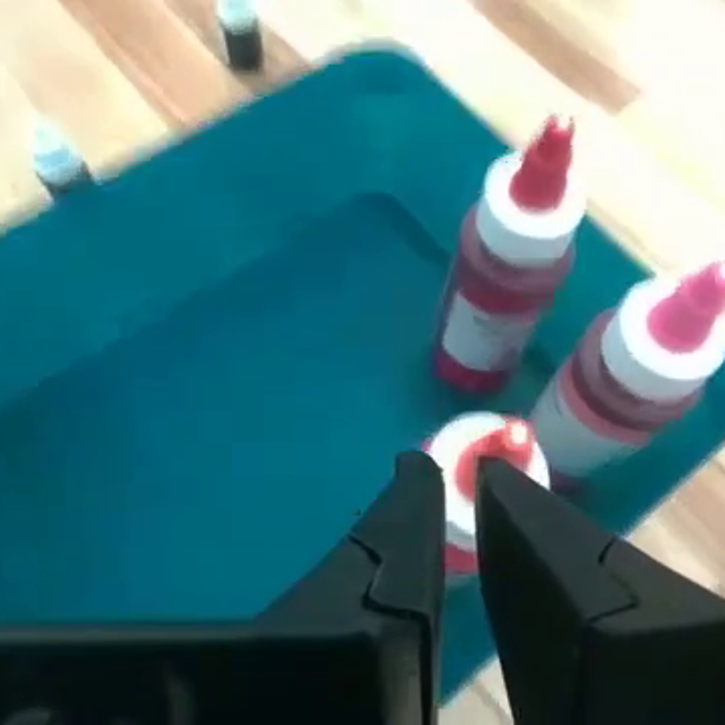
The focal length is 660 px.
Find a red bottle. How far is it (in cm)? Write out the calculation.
Pixel: (510, 268)
Edges: (460, 241), (569, 270)
Size in the image = √((569 − 460)² + (270 − 241)²) = 113 px
True size ≈ 3.2 cm
Depth = focal length × true size / size in the image = 660 × 3.2 / 113 = 18.7 cm
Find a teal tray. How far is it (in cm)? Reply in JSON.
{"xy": [23, 425], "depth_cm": 24.2}
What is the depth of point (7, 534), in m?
0.226
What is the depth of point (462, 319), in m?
0.215
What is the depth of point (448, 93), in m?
0.232
